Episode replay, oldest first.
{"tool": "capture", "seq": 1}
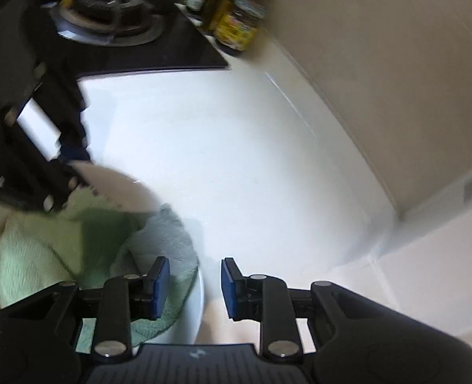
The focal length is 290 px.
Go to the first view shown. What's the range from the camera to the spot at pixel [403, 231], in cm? 34.5 cm.
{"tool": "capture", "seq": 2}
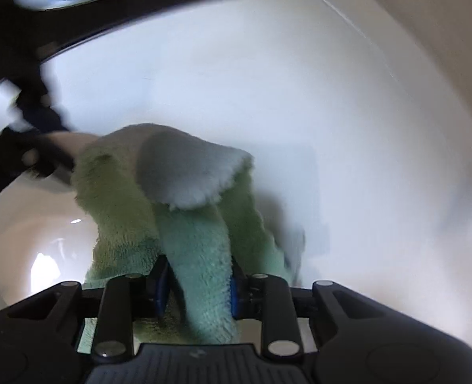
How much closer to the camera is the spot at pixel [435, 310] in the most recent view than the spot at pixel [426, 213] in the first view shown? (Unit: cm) 11.4 cm.
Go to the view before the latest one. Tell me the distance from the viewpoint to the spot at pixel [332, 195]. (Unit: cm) 34.4 cm.
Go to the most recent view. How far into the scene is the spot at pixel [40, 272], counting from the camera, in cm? 17.4 cm.
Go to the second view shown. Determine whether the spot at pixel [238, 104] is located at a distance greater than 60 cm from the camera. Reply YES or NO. NO.
